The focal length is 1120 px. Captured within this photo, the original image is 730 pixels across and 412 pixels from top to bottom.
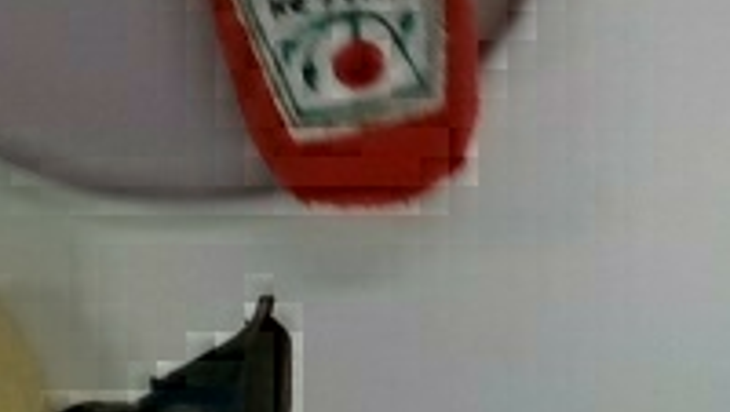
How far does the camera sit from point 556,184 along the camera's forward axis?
0.341 metres

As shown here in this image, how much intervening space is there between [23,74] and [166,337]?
8.8cm

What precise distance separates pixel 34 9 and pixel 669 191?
197 millimetres

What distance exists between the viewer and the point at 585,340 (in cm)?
33.6

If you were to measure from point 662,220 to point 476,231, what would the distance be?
0.056 metres

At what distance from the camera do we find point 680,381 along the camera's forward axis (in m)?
0.337

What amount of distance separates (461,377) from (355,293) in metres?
0.039

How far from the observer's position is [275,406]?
13.6 centimetres

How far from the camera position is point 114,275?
33.4 centimetres

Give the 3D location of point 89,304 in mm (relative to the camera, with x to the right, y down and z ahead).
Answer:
(-81, 29, 333)

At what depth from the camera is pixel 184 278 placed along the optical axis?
334 millimetres

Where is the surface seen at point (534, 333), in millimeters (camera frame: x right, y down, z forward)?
(50, 38, 336)

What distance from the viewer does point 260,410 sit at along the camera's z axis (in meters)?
0.127

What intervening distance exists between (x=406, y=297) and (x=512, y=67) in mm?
78

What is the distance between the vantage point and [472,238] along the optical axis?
0.338m

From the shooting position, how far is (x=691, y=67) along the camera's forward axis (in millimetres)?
348

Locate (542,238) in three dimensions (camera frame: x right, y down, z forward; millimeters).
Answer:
(53, 10, 339)
